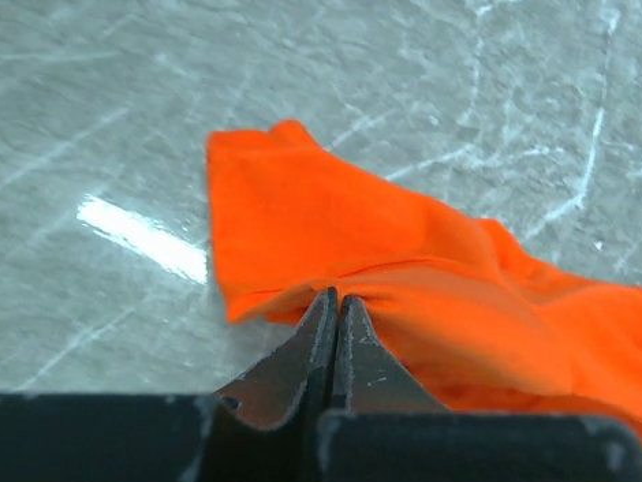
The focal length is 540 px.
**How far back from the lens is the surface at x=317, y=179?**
Somewhere near 14.0 in.

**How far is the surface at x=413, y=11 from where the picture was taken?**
About 17.0 in.

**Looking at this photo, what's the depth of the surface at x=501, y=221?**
The surface at x=501, y=221 sits about 16.4 in away.

